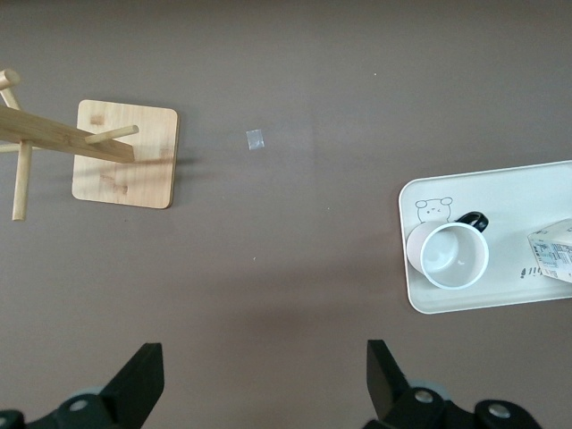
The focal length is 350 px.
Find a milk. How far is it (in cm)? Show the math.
Position in the image: (554, 257)
Opposite edges: (550, 224), (550, 276)
Size in pixels = 276 − 224 = 52 px
True size ≈ 8.2 cm
Depth = focal length × true size ÷ size in pixels = 350 × 8.2 ÷ 52 = 55.2 cm
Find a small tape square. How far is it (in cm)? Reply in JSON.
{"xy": [256, 139], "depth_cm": 55.8}
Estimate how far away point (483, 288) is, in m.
0.564
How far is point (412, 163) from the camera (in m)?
0.555
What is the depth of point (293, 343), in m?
0.574
